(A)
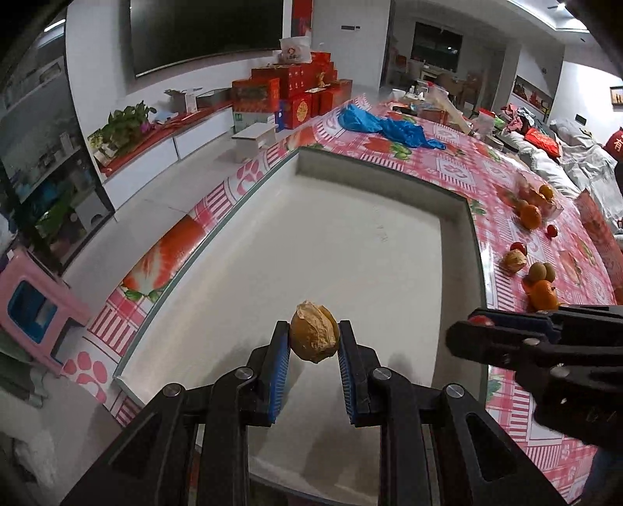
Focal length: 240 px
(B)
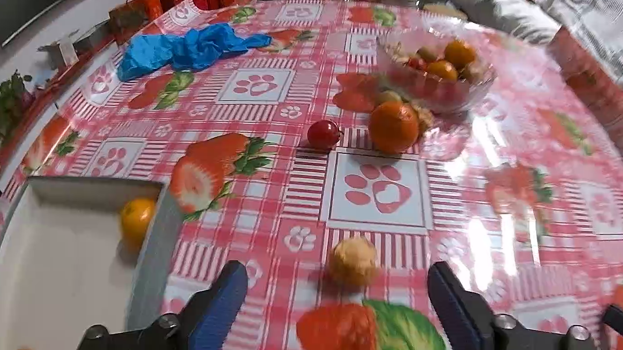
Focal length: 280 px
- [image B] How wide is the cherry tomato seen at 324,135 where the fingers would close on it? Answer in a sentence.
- My estimate is 0.026 m.
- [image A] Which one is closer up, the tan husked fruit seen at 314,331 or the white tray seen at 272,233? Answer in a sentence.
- It looks like the tan husked fruit is nearer.
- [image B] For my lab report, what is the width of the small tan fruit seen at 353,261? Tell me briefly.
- Best guess: 0.029 m.
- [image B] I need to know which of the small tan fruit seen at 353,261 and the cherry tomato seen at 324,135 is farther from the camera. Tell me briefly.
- Farther: the cherry tomato
